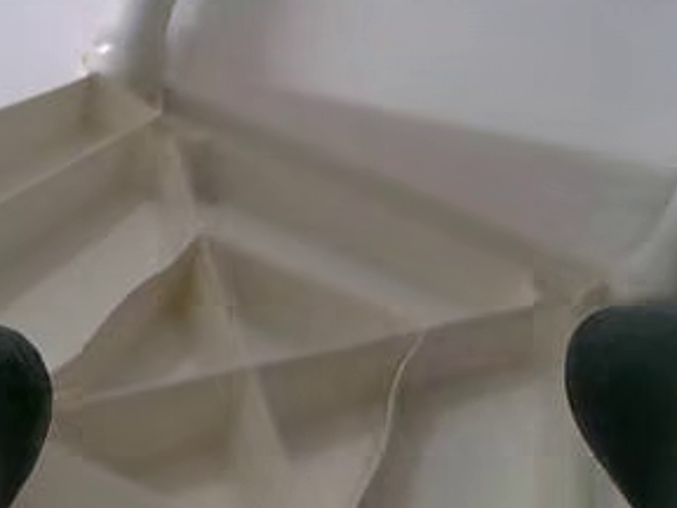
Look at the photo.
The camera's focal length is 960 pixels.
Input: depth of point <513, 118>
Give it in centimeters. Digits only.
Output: 55.8
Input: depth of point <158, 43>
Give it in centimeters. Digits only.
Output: 55.8
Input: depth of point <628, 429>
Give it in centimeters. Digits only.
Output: 9.3
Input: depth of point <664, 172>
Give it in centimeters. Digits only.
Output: 54.7
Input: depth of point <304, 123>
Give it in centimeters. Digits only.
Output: 58.9
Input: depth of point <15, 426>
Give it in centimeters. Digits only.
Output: 8.5
